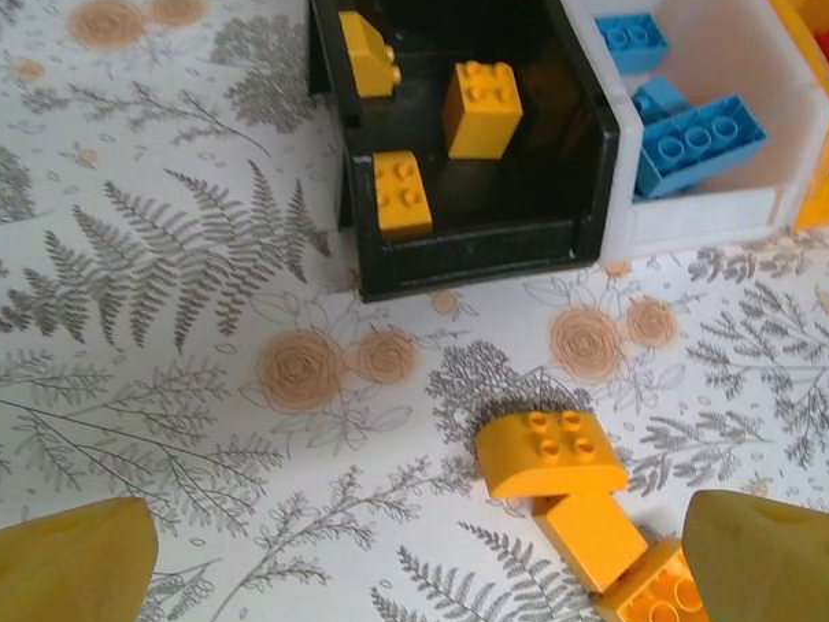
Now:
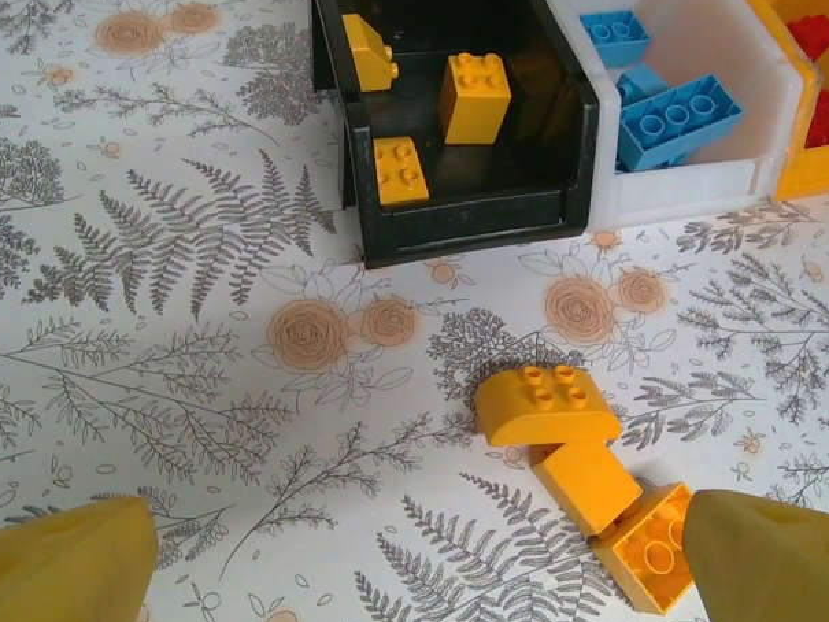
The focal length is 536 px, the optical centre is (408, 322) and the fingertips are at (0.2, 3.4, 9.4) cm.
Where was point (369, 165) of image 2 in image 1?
[370, 198]
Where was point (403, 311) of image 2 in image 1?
[401, 345]
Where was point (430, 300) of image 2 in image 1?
[430, 332]
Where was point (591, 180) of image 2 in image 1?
[606, 211]
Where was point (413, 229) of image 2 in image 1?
[414, 262]
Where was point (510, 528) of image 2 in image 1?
[510, 581]
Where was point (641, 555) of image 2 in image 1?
[646, 617]
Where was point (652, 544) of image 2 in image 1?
[657, 605]
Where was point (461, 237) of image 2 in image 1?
[465, 271]
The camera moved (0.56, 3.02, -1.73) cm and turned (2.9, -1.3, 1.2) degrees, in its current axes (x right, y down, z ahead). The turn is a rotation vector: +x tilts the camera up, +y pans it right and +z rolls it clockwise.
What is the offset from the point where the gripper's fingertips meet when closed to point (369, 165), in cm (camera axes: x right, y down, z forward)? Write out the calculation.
Same point in image 1: (370, 198)
Lens distortion: small
With the camera's turn undone = (370, 198) rotated by (-2.9, 1.3, -1.2) degrees = (380, 227)
Parallax in y = 227 - 165 = 62 px
Pixels from centre = 227 - 322 = -95 px
Depth = (focal length * move down - pixels from centre * move ahead) / parallax = (536 * 3.02 - (-95) * (-1.73)) / 62 = (1618.72 - 164.35) / 62 = 1454.37 / 62 = 23.5 cm
Right of the camera = (x - centre x) * depth / focal length = (369 - 408) * 23.5 / 536 = -1.7 cm
Down from the camera = (y - centre y) * depth / focal length = (165 - 322) * 23.5 / 536 = -6.9 cm
Offset = (right, down, depth) - fingertips = (-1.7, -6.9, 23.5) - (0.2, 3.4, 9.4) = (-1.9, -10.3, 14.1) cm
Between the fingers? no
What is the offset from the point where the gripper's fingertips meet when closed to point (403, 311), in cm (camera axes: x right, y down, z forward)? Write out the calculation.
Same point in image 1: (401, 345)
Lens distortion: small
With the camera's turn undone = (401, 345) rotated by (-2.9, 1.3, -1.2) degrees = (414, 372)
Parallax in y = 372 - 311 = 61 px
Pixels from centre = 372 - 322 = 50 px
Depth = (focal length * move down - pixels from centre * move ahead) / parallax = (536 * 3.02 - 50 * (-1.73)) / 61 = (1618.72 - (-86.5)) / 61 = 1705.22 / 61 = 28.0 cm
Right of the camera = (x - centre x) * depth / focal length = (403 - 408) * 28.0 / 536 = -0.3 cm
Down from the camera = (y - centre y) * depth / focal length = (311 - 322) * 28.0 / 536 = -0.6 cm
Offset = (right, down, depth) - fingertips = (-0.3, -0.6, 28.0) - (0.2, 3.4, 9.4) = (-0.5, -4.0, 18.6) cm
Between the fingers? no
